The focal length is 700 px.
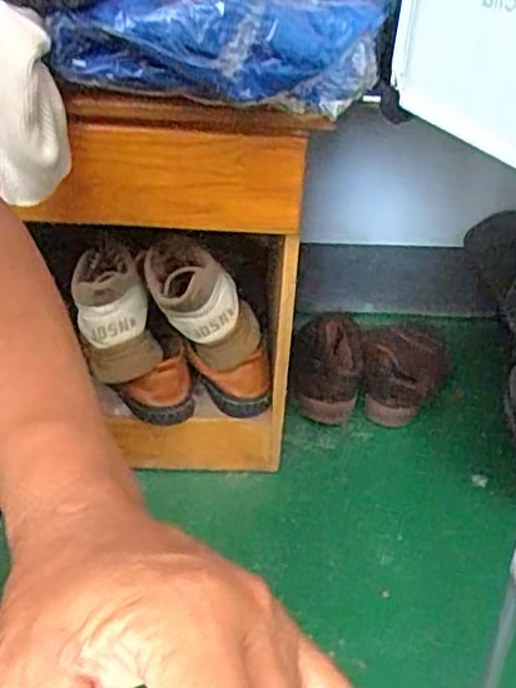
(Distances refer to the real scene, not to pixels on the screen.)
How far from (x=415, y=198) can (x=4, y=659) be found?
110.9 centimetres

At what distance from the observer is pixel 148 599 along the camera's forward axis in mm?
210

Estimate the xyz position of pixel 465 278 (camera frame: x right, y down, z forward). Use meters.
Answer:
(0.370, -0.116, 1.248)

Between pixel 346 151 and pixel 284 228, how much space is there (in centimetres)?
48.3

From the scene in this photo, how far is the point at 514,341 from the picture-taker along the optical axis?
908 millimetres

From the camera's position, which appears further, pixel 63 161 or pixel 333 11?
pixel 63 161

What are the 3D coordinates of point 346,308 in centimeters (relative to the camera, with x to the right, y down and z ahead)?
(17.1, -6.8, 135.8)

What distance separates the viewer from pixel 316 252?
4.343ft

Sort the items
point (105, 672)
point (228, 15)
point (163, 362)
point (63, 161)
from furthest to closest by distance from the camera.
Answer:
point (163, 362)
point (63, 161)
point (228, 15)
point (105, 672)

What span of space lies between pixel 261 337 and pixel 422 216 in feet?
1.641

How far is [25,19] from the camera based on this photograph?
57.6 cm

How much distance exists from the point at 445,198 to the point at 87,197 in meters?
0.657

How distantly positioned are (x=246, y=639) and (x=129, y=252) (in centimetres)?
72.0

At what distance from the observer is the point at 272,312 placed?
0.843m

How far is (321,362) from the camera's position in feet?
3.536

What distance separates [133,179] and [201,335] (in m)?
0.205

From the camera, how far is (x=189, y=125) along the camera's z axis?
69.0 centimetres

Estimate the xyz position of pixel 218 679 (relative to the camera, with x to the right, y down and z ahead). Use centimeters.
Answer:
(-1.1, 9.1, 19.2)

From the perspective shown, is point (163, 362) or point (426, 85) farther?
point (426, 85)

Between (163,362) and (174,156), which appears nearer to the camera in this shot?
(174,156)

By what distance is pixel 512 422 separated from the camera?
926mm

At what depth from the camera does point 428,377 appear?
1.050m

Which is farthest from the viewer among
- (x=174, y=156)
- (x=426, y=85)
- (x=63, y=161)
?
(x=426, y=85)
